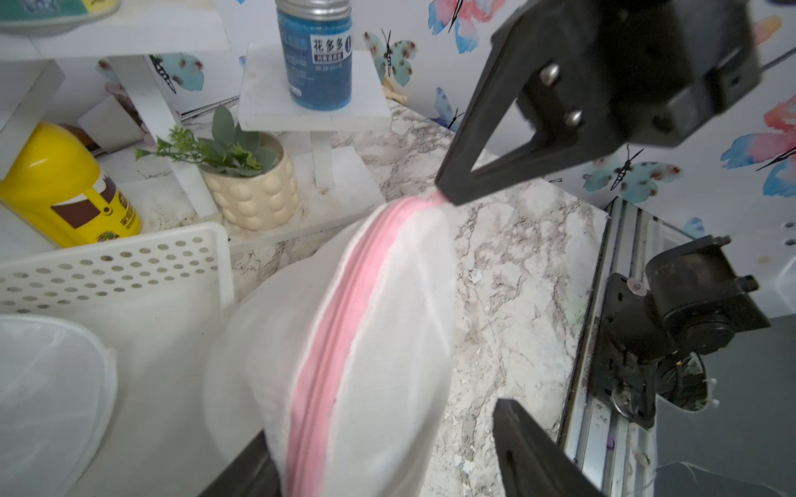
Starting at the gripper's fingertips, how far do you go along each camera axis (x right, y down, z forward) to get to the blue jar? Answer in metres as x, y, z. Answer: (-0.072, -0.227, 0.131)
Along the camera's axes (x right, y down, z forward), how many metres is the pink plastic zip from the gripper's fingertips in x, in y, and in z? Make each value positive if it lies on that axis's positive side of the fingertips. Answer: (-0.022, -0.018, -0.027)
